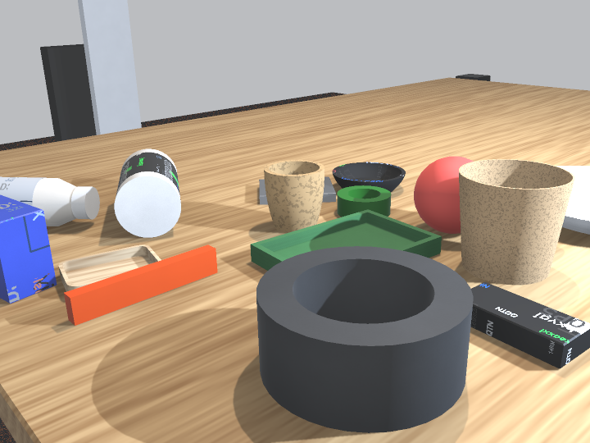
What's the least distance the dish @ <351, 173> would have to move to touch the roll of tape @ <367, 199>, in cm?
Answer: approximately 1.1 cm
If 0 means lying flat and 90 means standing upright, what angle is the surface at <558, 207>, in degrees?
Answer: approximately 84 deg
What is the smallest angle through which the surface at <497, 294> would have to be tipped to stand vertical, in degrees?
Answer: approximately 90 deg
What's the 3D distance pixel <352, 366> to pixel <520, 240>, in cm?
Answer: approximately 19.6 cm
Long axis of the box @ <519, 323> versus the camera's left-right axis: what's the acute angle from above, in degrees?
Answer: approximately 52 deg
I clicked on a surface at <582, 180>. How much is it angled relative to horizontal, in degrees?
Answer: approximately 33 deg
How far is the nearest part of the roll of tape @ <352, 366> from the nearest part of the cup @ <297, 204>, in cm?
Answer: approximately 13.9 cm
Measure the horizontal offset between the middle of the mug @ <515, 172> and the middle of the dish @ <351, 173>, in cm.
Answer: approximately 21.9 cm
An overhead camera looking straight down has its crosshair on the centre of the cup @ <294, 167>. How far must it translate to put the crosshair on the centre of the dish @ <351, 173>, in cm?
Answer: approximately 13.6 cm
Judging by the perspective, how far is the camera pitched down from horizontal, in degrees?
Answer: approximately 20 deg
